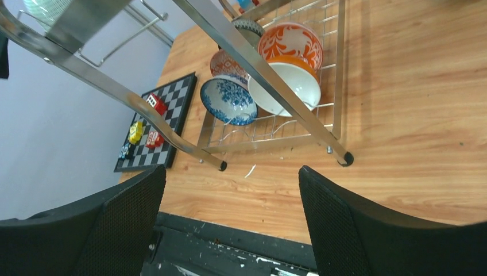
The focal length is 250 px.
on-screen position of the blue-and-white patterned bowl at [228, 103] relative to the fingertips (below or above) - above
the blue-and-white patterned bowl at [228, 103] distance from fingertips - 0.39 metres
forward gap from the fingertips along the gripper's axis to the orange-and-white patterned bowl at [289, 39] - 0.35 metres
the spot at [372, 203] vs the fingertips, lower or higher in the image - lower
